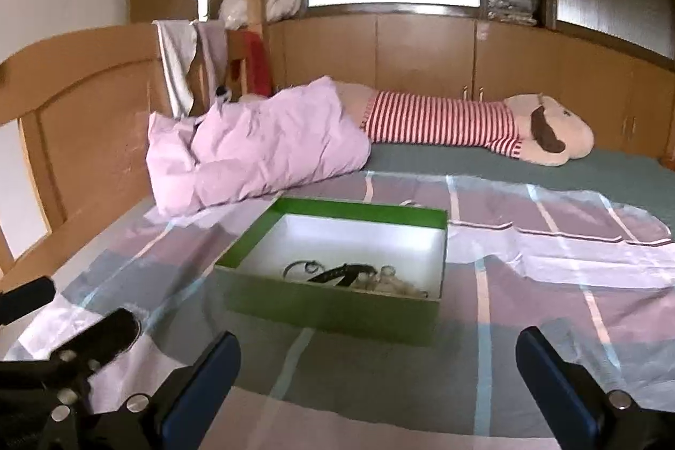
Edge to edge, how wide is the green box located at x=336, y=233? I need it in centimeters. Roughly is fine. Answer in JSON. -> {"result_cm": 30}
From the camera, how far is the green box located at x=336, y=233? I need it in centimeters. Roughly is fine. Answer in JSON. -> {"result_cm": 54}
